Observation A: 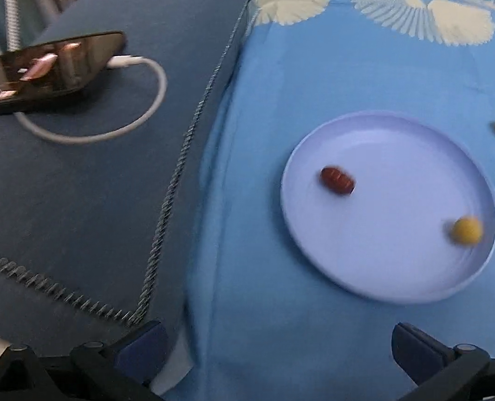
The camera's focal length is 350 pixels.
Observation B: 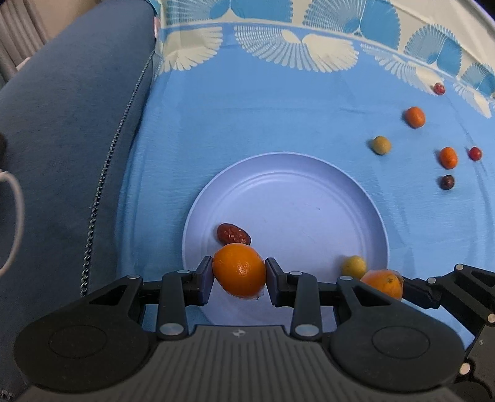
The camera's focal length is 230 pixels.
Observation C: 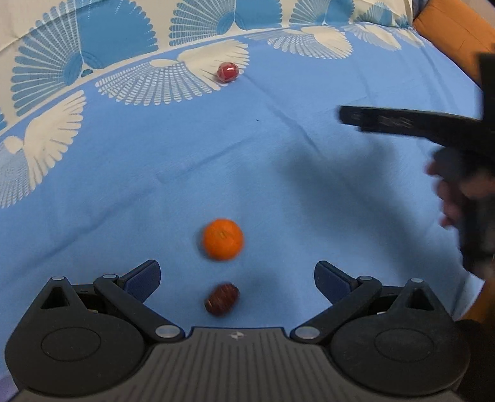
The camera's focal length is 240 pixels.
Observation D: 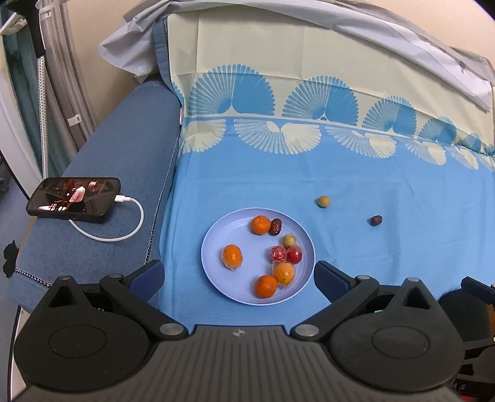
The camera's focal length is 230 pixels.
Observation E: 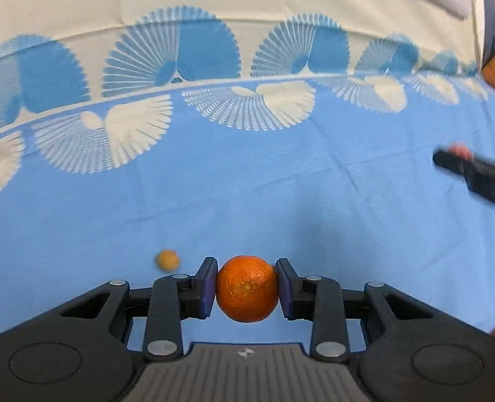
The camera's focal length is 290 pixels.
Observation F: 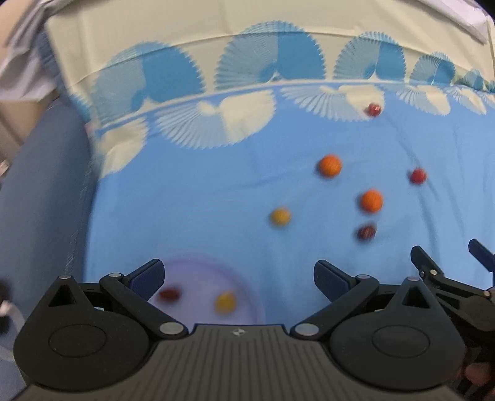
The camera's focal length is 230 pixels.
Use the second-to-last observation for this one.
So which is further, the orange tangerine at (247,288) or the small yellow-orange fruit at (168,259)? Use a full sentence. Of the two, the orange tangerine at (247,288) and the small yellow-orange fruit at (168,259), the farther is the small yellow-orange fruit.
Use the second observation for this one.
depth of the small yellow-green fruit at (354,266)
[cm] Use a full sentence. The estimated depth of the small yellow-green fruit at (354,266) from the camera is 19.0 centimeters.
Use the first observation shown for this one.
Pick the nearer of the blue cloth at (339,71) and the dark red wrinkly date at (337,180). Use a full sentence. Comparing the blue cloth at (339,71) with the dark red wrinkly date at (337,180), the nearer to the camera is the dark red wrinkly date.
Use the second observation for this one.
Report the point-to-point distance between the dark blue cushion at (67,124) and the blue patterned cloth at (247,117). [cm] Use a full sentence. From the dark blue cushion at (67,124) to the blue patterned cloth at (247,117) it is 22.9 centimeters.
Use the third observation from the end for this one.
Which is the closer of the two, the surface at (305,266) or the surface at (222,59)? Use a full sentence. Between the surface at (222,59) and the surface at (305,266), the nearer to the camera turns out to be the surface at (305,266).
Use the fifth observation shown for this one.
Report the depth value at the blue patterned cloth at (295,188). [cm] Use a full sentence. The z-distance from the camera to the blue patterned cloth at (295,188) is 42.6 centimeters.
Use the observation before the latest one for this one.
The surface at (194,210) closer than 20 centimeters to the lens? no
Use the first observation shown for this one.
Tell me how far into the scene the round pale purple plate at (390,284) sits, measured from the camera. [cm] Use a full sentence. The round pale purple plate at (390,284) lies at roughly 25.5 centimeters from the camera.
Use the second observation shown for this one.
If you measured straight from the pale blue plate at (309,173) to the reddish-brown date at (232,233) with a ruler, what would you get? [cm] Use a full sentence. A straight line from the pale blue plate at (309,173) to the reddish-brown date at (232,233) would be 11.0 centimeters long.
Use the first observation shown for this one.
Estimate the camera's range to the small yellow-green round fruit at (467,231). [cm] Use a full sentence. The small yellow-green round fruit at (467,231) sits 25.1 centimeters from the camera.
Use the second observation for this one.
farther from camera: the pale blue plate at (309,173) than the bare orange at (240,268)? yes
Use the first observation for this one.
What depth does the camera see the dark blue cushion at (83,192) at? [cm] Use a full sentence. The dark blue cushion at (83,192) has a depth from the camera of 19.8 centimeters.
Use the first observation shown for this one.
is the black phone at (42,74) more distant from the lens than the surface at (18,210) yes
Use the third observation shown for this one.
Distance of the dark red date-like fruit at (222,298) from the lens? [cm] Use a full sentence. The distance between the lens and the dark red date-like fruit at (222,298) is 18.1 centimeters.
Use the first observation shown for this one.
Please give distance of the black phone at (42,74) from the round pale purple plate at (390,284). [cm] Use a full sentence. The distance from the black phone at (42,74) to the round pale purple plate at (390,284) is 31.5 centimeters.
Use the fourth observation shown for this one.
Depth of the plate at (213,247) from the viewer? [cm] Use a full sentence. The plate at (213,247) is at a depth of 41.1 centimeters.
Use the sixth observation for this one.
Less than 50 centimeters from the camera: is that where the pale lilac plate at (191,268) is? yes
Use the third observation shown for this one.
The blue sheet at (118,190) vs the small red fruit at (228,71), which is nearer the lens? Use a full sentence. Weighing the blue sheet at (118,190) against the small red fruit at (228,71) for camera distance, the nearer is the blue sheet.
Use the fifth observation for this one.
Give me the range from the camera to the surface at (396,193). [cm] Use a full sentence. The z-distance from the camera to the surface at (396,193) is 44.0 centimeters.
